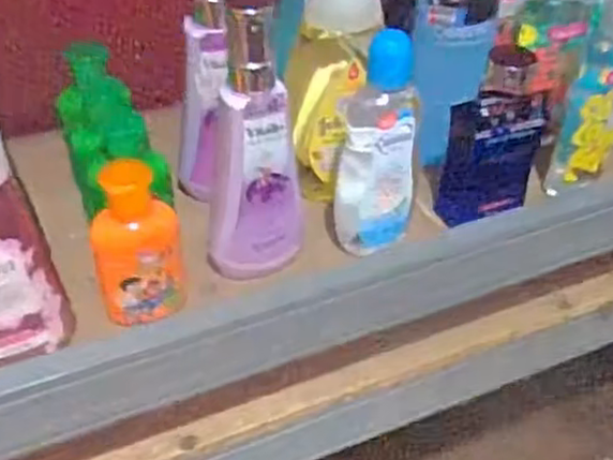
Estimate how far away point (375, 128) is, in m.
0.40
